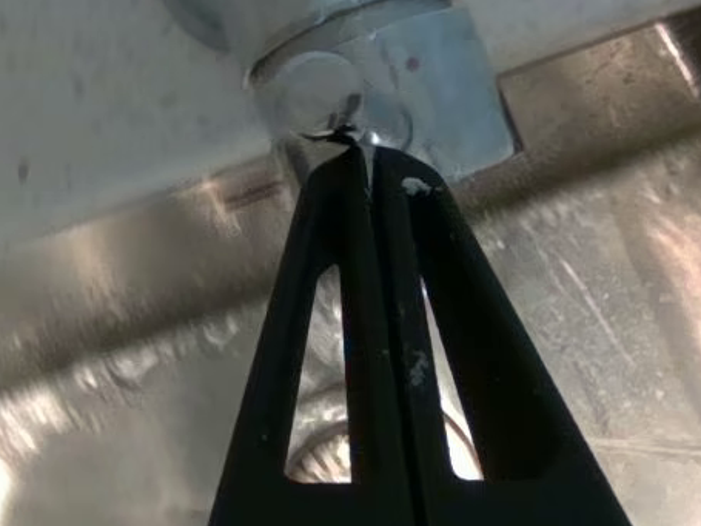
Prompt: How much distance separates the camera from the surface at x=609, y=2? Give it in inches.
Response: approx. 9.3 inches

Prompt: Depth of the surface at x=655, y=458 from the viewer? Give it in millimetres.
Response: approx. 448 millimetres

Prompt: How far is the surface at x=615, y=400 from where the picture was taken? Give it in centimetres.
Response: approx. 44.7 centimetres

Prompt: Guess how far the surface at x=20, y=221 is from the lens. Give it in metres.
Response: approx. 0.230 metres

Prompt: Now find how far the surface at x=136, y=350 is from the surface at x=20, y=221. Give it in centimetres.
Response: approx. 19.9 centimetres

